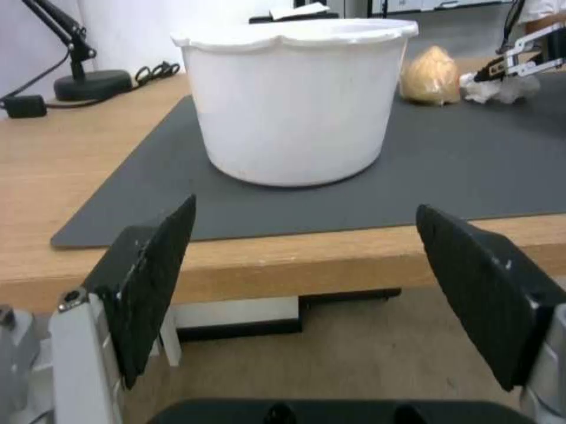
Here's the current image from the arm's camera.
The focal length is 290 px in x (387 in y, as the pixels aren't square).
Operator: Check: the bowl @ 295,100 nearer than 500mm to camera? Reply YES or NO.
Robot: YES
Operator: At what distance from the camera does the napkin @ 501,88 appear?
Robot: 401mm
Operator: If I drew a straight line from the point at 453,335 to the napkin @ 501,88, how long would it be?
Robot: 869mm
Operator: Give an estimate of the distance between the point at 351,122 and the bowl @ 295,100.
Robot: 50mm
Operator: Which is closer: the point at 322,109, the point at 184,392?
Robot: the point at 322,109
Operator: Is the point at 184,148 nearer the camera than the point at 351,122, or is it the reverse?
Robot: the point at 351,122
